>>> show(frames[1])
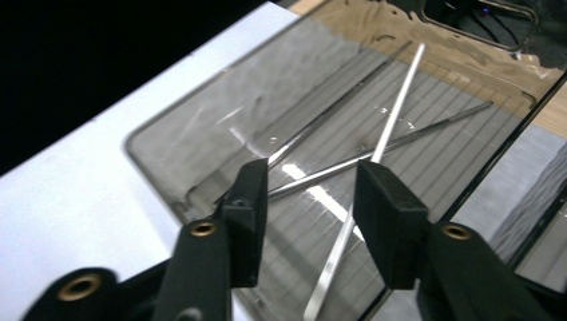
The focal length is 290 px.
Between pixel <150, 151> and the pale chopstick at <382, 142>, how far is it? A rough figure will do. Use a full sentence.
The pale chopstick at <382, 142> and pixel <150, 151> are 167 mm apart.
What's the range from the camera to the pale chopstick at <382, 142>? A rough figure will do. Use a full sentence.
The pale chopstick at <382, 142> sits 225 mm from the camera.
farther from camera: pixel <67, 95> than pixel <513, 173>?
Yes.
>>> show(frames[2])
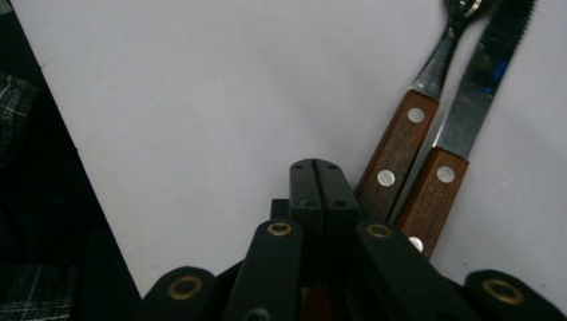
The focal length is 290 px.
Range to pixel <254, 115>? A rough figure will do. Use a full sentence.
The photo places pixel <254, 115> at a depth of 122 mm.
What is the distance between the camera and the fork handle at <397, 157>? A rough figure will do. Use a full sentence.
The range from the camera to the fork handle at <397, 157> is 103 mm.
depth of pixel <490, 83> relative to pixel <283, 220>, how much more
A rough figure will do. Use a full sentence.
The front-to-back separation from pixel <283, 220> back to pixel <490, 83> is 43 mm.
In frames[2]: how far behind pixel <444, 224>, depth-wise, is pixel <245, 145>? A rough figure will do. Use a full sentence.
The front-to-back separation from pixel <444, 224> back to pixel <245, 145> is 22 mm.
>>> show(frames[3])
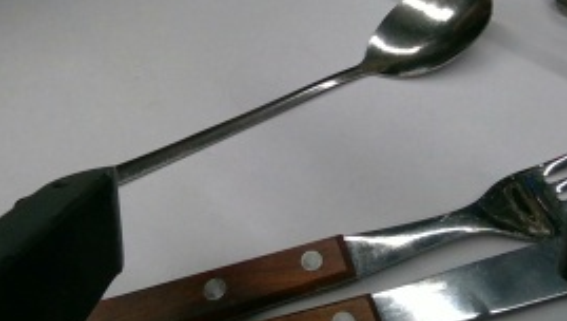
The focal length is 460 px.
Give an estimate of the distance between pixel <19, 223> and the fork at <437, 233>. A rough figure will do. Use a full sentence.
Taking depth into account, pixel <19, 223> and the fork at <437, 233> are 103 mm apart.
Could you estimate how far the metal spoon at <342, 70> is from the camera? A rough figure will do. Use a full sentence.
The metal spoon at <342, 70> lies at roughly 173 mm from the camera.
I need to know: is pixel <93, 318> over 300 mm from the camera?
No.
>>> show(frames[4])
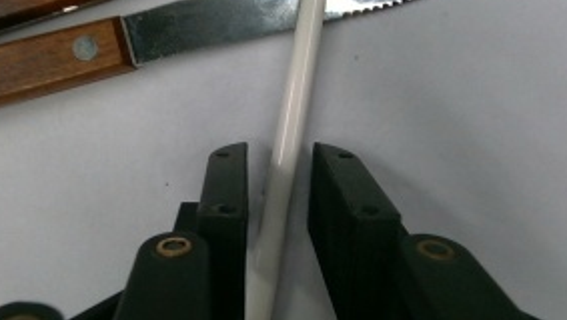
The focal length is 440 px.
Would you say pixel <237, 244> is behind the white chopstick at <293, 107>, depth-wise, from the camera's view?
No.
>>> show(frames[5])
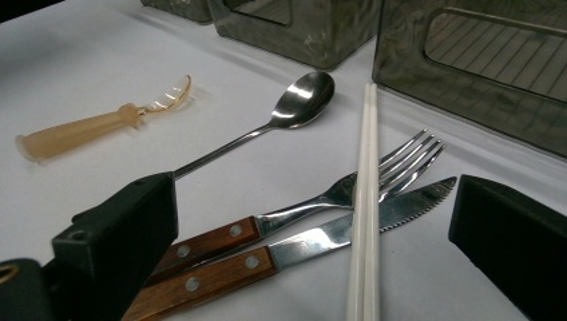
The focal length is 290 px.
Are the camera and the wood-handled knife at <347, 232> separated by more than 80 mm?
Yes.
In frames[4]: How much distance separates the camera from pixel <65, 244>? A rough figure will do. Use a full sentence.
The distance from the camera to pixel <65, 244> is 106 mm.
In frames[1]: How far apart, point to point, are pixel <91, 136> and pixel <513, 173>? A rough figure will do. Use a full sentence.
The distance separating pixel <91, 136> and pixel <513, 173> is roughly 360 mm.
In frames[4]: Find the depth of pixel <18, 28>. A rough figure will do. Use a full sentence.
The depth of pixel <18, 28> is 102 mm.
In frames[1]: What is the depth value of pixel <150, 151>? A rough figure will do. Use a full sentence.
Pixel <150, 151> lies at roughly 184 mm from the camera.
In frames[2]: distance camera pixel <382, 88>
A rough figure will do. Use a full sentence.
The distance between the lens and pixel <382, 88> is 119 mm.
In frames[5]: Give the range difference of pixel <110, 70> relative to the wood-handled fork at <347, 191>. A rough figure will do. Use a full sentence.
The difference in camera distance, pixel <110, 70> minus the wood-handled fork at <347, 191>, is 135 mm.
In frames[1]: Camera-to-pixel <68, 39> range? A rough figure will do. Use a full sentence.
Measured from the camera, pixel <68, 39> is 317 mm away.
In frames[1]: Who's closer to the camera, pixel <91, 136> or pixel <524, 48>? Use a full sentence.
Between pixel <91, 136> and pixel <524, 48>, the one closer to the camera is pixel <524, 48>.
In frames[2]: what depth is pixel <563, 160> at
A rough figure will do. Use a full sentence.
The estimated depth of pixel <563, 160> from the camera is 104 mm.
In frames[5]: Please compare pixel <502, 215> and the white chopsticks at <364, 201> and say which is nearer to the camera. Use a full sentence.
Checking pixel <502, 215> against the white chopsticks at <364, 201>, the one with less depth is pixel <502, 215>.
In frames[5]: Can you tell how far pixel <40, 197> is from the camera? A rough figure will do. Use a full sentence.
The scene depth at pixel <40, 197> is 189 mm.
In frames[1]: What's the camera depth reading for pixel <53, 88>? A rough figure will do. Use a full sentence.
The scene depth at pixel <53, 88> is 319 mm.
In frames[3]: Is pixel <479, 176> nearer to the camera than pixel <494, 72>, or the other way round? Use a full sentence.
Of pixel <479, 176> and pixel <494, 72>, the one nearer the lens is pixel <479, 176>.
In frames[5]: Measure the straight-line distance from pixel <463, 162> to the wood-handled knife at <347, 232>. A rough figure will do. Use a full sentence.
The real-world distance between pixel <463, 162> and the wood-handled knife at <347, 232> is approximately 79 mm.
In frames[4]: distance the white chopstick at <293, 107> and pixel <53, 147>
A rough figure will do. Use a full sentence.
Taking depth into account, the white chopstick at <293, 107> and pixel <53, 147> are 62 mm apart.
